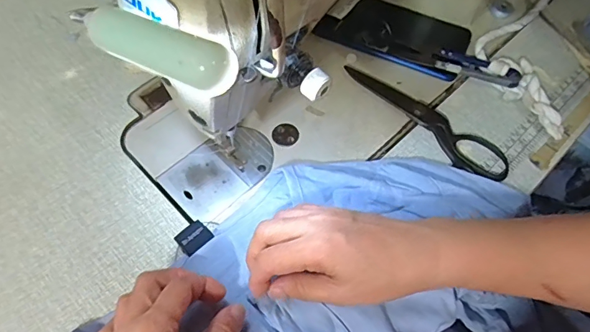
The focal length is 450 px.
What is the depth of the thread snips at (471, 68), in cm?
43.6
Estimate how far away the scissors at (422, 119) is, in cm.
41.4
